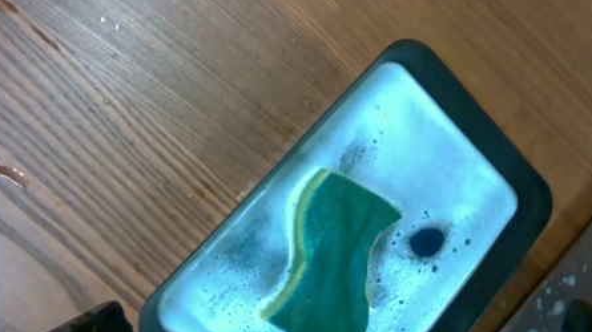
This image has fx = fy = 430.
The distance of the surface at (441, 308) from the surface at (149, 44) is about 11.4 inches.
Of the surface at (149, 44) and the surface at (508, 71), the one nearer the lens is the surface at (149, 44).
The depth of the surface at (532, 21) minus the depth of the surface at (260, 279) comes out to 2.5 inches.
Along the camera's viewing axis, the surface at (472, 203) is 13.4 inches out.
Along the camera's viewing axis, the surface at (548, 215) is 12.7 inches out.
From the viewpoint of this photo, the surface at (441, 308) is 12.9 inches away.
